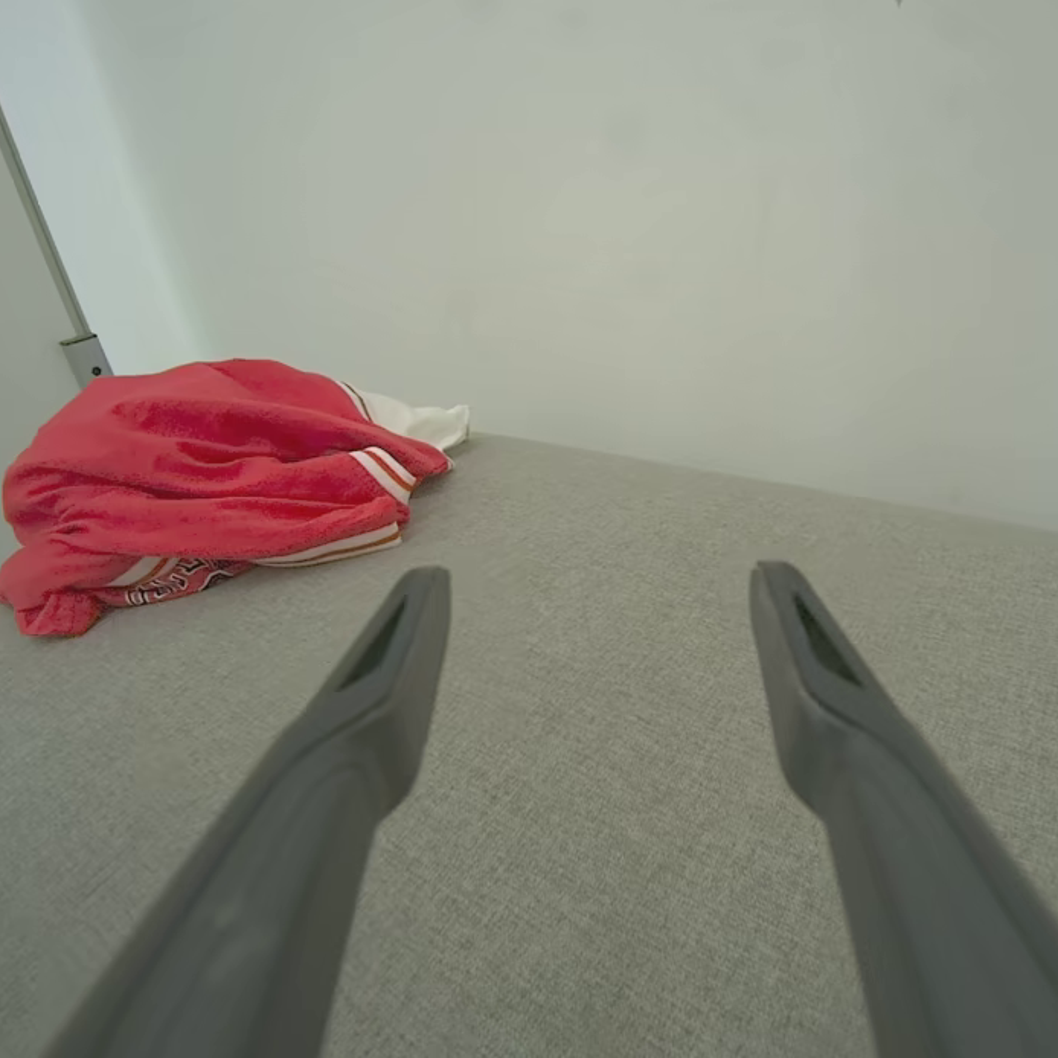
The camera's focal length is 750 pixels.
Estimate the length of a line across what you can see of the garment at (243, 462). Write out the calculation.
Actual size ≈ 24.5 cm
Opposite edges: (12, 528), (436, 408)
Apparent size = √((436 − 12)² + (528 − 408)²) = 441 px
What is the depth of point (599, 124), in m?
0.575
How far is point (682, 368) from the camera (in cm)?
62.8
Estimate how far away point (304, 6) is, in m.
0.678
